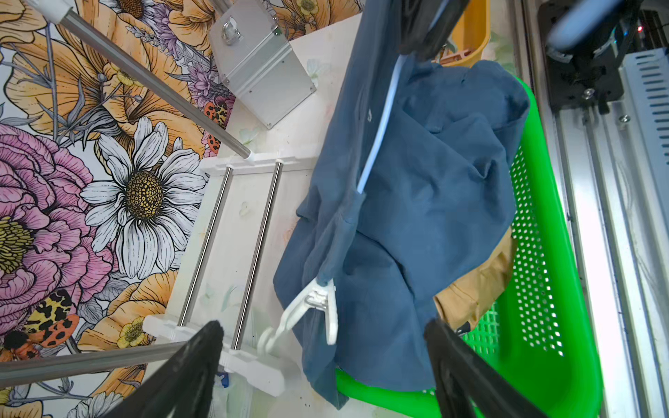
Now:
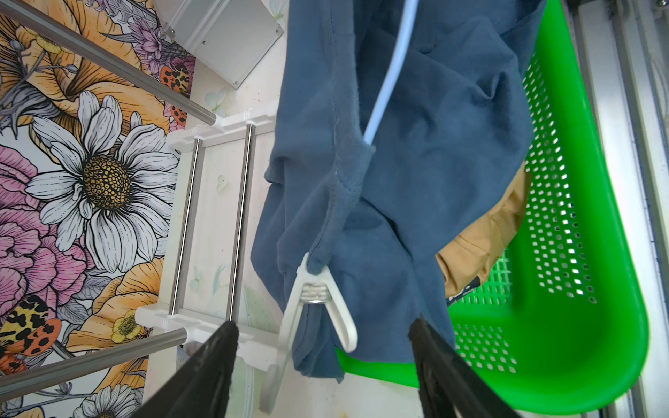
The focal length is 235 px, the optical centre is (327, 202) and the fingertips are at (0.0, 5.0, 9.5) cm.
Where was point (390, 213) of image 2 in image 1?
[399, 257]
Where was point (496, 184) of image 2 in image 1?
[485, 245]
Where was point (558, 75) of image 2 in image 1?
[536, 167]
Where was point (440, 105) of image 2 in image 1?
[444, 176]
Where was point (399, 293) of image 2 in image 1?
[402, 325]
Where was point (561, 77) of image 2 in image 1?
[538, 169]
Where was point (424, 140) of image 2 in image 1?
[429, 202]
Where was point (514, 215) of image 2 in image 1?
[502, 274]
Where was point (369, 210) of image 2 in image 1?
[382, 253]
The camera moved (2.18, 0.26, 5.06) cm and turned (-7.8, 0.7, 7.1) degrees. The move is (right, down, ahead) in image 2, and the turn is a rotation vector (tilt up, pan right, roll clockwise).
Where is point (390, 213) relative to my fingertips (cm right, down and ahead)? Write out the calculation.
In image 1: (399, 257)
Lens distortion: small
Without the rotation = (399, 257) rotated by (7.8, -0.7, -7.1) degrees = (399, 215)
Disparity in x = 399 - 390 = 9 px, too small to triangulate
Estimated depth: about 18.5 cm
Right of the camera = (x - centre x) * depth / focal length = (390 - 327) * 18.5 / 235 = 5.0 cm
Down from the camera = (y - centre y) * depth / focal length = (213 - 202) * 18.5 / 235 = 0.9 cm
Offset = (right, down, depth) - fingertips = (5.0, 0.9, 18.5) - (0.0, 5.0, 9.5) = (5.0, -4.1, 9.0) cm
Would closing now pinch that exact spot? no
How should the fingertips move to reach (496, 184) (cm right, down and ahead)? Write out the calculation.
In image 1: (485, 245)
Lens distortion: small
Without the rotation = (485, 245) rotated by (7.8, -0.7, -7.1) degrees = (481, 193)
Disparity in x = 481 - 496 = -15 px
Pixels from centre = 481 - 327 = 154 px
Depth = (focal length * move right - pixels from centre * move ahead) / disparity = (235 * 2.18 - 154 * 5.06) / (-15) = (512.3 - 779.24) / (-15) = -266.94 / (-15) = 17.8 cm
Right of the camera = (x - centre x) * depth / focal length = (496 - 327) * 17.8 / 235 = 12.8 cm
Down from the camera = (y - centre y) * depth / focal length = (184 - 202) * 17.8 / 235 = -1.4 cm
Offset = (right, down, depth) - fingertips = (12.8, -1.4, 17.8) - (0.0, 5.0, 9.5) = (12.8, -6.4, 8.3) cm
Would closing now pinch that exact spot? no
